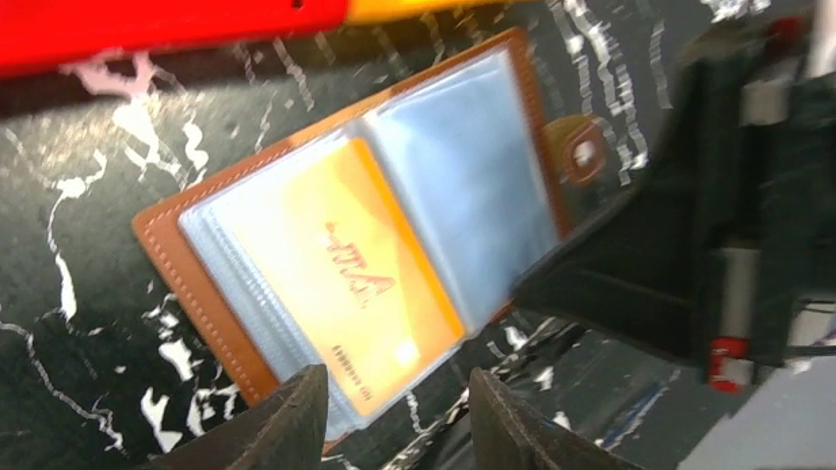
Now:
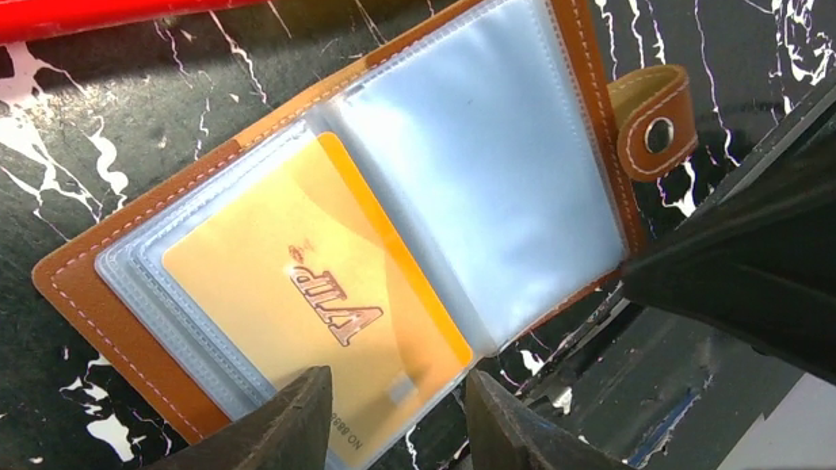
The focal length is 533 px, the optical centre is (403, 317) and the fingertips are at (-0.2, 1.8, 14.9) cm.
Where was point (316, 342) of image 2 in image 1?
[339, 302]
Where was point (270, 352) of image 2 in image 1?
[303, 304]
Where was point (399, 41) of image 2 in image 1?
[414, 79]
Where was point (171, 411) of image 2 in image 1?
[218, 344]
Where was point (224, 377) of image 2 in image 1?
[265, 319]
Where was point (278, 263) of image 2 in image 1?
[315, 233]
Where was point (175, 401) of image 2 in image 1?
[223, 335]
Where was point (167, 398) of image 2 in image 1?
[217, 332]
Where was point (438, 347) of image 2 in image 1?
[437, 320]
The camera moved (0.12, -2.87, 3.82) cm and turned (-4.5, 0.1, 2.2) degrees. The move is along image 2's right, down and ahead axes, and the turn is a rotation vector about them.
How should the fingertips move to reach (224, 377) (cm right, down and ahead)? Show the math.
Same point in image 1: (265, 319)
Lens distortion: small
Without the rotation = (265, 319) rotated by (4.5, -0.1, -2.2) degrees = (263, 282)
Parallax in y = 282 - 377 = -95 px
Pixels from centre = 282 - 317 = -35 px
Depth = (focal length * move down - pixels from centre * move ahead) / parallax = (533 * (-2.87) - (-35) * 3.82) / (-95) = (-1529.71 - (-133.7)) / (-95) = -1396.01 / (-95) = 14.7 cm
Right of the camera = (x - centre x) * depth / focal length = (224 - 403) * 14.7 / 533 = -4.9 cm
Down from the camera = (y - centre y) * depth / focal length = (377 - 317) * 14.7 / 533 = 1.7 cm
Offset = (right, down, depth) - fingertips = (-4.9, 1.7, 14.7) - (-0.2, 1.8, 14.9) = (-4.7, -0.1, -0.2) cm
If I closed now, would that point be between the fingertips? maybe
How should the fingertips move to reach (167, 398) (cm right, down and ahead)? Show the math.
Same point in image 1: (217, 332)
Lens distortion: small
Without the rotation = (217, 332) rotated by (4.5, -0.1, -2.2) degrees = (216, 297)
Parallax in y = 297 - 398 = -101 px
Pixels from centre = 297 - 317 = -20 px
Depth = (focal length * move down - pixels from centre * move ahead) / parallax = (533 * (-2.87) - (-20) * 3.82) / (-101) = (-1529.71 - (-76.4)) / (-101) = -1453.31 / (-101) = 14.4 cm
Right of the camera = (x - centre x) * depth / focal length = (167 - 403) * 14.4 / 533 = -6.4 cm
Down from the camera = (y - centre y) * depth / focal length = (398 - 317) * 14.4 / 533 = 2.2 cm
Offset = (right, down, depth) - fingertips = (-6.4, 2.2, 14.4) - (-0.2, 1.8, 14.9) = (-6.2, 0.4, -0.5) cm
If I closed now, would that point be between the fingertips? no
